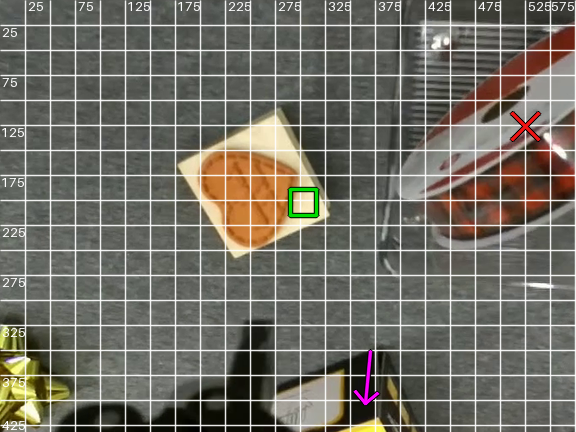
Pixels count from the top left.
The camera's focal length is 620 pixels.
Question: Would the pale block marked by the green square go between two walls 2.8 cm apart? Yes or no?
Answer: No.

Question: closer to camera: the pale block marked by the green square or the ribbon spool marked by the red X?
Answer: The ribbon spool.

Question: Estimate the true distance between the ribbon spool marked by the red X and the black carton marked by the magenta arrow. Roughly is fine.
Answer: Around 15 cm.

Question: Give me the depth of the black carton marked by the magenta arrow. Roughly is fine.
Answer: Around 29 cm.

